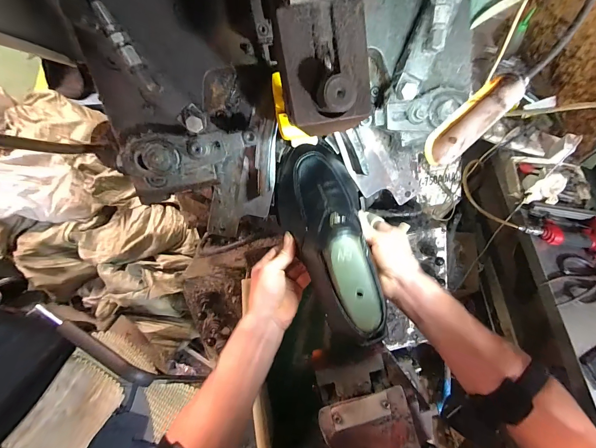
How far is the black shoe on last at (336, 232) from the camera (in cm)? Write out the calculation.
Endpoints: (309, 144), (355, 342)
Real size: about 28.3 cm
Size in pixels = sqrt((355 - 309)^2 + (342 - 144)^2) = 203 px
Focal length: about 300 px
Distance = focal length * real size / size in pixels = 300 * 28.3 / 203 = 41.8 cm
